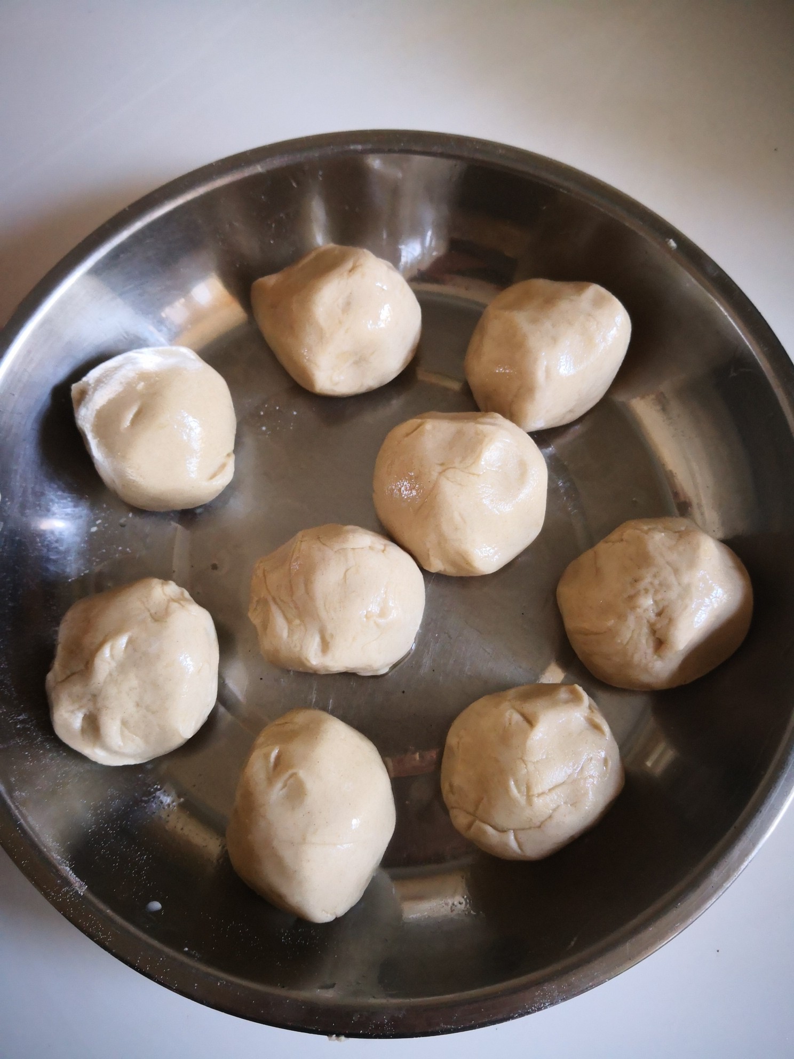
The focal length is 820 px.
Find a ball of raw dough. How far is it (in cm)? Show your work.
Location: (311, 815)
Endpoints: (303, 917), (318, 710)
Apparent size = √((318 - 303)² + (917 - 710)²) = 208 px
True size ≈ 6.3 cm
Distance = focal length × true size / apparent size = 820 × 6.3 / 208 = 24.8 cm
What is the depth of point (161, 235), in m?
0.279
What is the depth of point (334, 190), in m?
0.288
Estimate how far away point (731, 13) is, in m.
0.345
